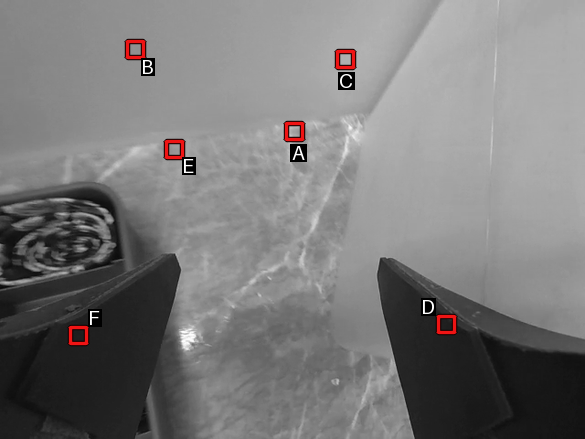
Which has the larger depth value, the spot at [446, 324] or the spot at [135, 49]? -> the spot at [135, 49]
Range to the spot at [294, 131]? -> 403 millimeters
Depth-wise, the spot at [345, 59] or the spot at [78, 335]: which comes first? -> the spot at [78, 335]
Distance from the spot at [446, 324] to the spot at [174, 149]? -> 347 millimeters
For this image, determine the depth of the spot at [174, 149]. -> 376 millimeters
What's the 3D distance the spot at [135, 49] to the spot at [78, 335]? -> 256 millimeters
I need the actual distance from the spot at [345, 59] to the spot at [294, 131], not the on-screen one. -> 97 millimeters
